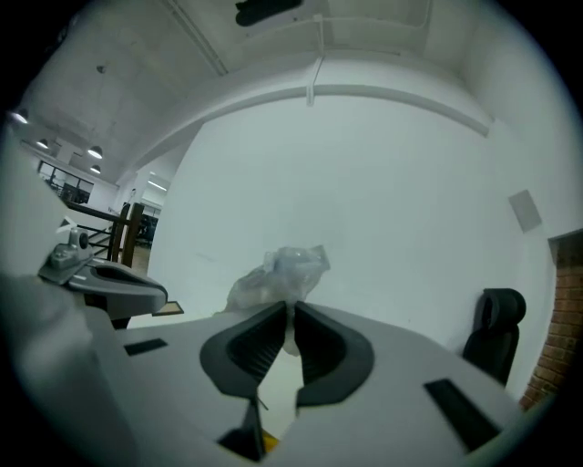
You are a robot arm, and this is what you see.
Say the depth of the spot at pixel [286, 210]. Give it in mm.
approximately 516 millimeters
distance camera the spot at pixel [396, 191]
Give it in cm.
approximately 42.0 centimeters
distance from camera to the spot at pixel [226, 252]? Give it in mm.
approximately 547 millimeters
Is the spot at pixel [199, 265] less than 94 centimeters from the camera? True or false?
true
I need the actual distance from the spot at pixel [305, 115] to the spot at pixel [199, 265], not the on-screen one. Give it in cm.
approximately 94.7 centimeters
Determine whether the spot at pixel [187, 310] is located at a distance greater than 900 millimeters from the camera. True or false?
false
